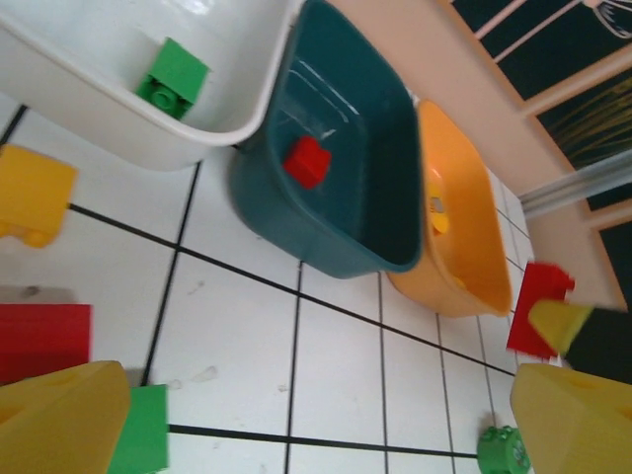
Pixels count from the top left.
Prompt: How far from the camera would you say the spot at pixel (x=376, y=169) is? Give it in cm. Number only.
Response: 40.9

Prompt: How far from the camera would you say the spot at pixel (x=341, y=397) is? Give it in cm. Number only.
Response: 29.2

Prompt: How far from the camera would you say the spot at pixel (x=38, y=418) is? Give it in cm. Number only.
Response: 6.6

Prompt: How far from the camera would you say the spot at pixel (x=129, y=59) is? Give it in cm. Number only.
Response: 26.2

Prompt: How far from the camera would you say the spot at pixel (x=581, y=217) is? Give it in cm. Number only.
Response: 78.4

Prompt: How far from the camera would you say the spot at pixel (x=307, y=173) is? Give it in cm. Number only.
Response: 32.7

